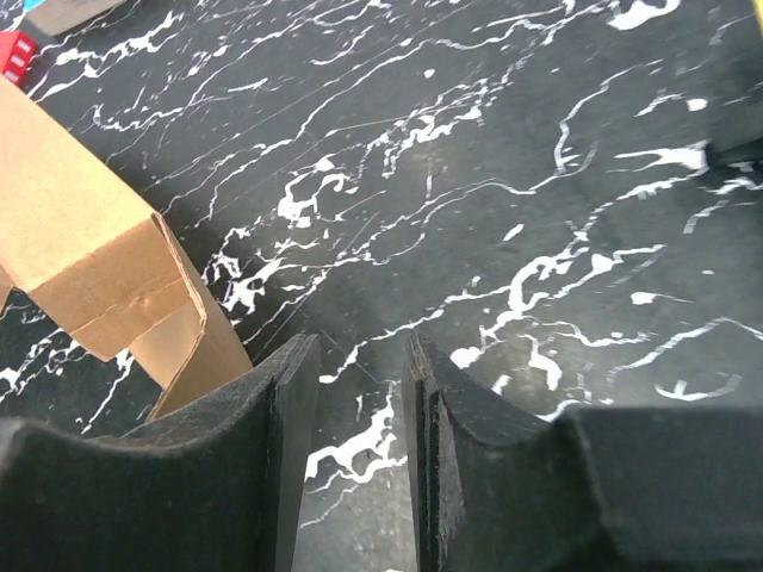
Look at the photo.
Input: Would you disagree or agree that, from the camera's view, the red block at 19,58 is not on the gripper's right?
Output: agree
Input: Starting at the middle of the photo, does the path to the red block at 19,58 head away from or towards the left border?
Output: towards
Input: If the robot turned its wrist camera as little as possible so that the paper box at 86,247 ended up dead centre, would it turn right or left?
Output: left
